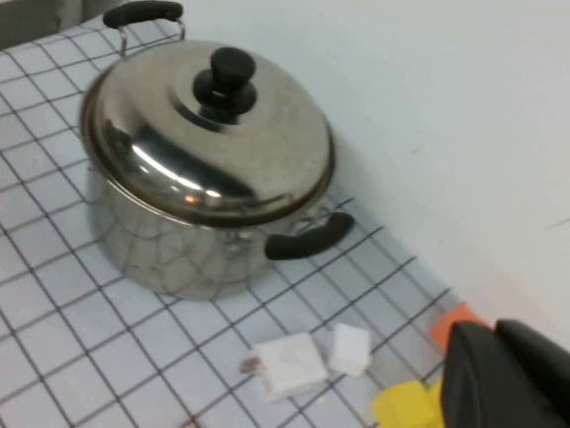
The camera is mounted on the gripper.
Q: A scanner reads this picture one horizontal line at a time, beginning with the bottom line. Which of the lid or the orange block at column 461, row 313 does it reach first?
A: The orange block
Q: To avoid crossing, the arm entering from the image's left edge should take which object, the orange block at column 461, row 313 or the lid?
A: The lid
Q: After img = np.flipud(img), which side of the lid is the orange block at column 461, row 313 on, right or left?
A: Right
